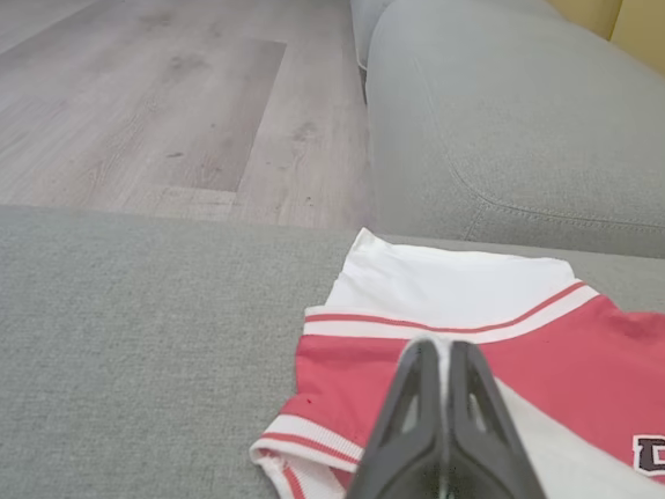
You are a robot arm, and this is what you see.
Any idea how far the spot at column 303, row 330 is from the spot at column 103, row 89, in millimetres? 1503 mm
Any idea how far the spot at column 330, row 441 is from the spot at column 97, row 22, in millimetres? 2256 mm
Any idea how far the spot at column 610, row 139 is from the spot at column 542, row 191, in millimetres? 159 mm
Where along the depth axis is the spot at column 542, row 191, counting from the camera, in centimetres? 53.9 cm
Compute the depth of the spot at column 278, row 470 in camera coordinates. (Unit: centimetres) 20.1 cm
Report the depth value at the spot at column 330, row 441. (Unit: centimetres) 20.5 cm
